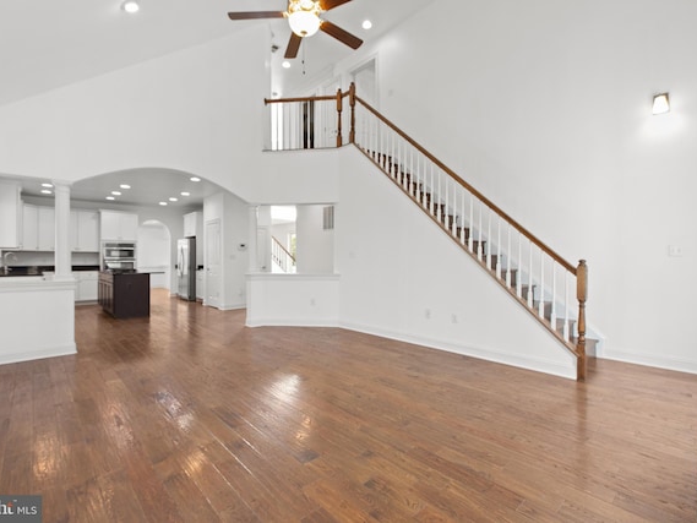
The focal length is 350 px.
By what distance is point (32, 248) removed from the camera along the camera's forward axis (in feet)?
27.0

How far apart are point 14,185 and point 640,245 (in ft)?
32.1

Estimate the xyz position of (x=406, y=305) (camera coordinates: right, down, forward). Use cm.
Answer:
(85, 65, 515)

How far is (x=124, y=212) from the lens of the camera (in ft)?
31.3

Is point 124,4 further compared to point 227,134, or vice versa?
point 227,134

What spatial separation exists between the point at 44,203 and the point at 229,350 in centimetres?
784

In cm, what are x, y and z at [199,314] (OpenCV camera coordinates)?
(-319, 112, 750)

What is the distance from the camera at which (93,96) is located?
4.46 meters

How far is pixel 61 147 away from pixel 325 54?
18.4 feet

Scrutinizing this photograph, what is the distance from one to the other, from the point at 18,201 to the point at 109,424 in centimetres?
700

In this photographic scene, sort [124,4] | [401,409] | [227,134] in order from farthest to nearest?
[227,134]
[124,4]
[401,409]

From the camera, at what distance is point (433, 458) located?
2130mm

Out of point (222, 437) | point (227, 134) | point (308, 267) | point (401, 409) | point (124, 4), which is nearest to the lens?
point (222, 437)

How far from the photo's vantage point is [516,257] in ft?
15.7

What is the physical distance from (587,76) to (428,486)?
16.2 feet

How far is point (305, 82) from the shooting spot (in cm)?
915

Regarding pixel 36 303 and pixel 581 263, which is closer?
pixel 581 263

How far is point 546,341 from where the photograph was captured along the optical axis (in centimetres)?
377

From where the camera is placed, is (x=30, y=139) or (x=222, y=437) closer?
(x=222, y=437)

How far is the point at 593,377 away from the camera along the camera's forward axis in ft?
11.8

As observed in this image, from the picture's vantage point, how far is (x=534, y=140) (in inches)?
189

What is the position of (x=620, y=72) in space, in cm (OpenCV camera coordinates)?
(316, -219, 408)

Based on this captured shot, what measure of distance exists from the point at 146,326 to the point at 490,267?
18.9ft
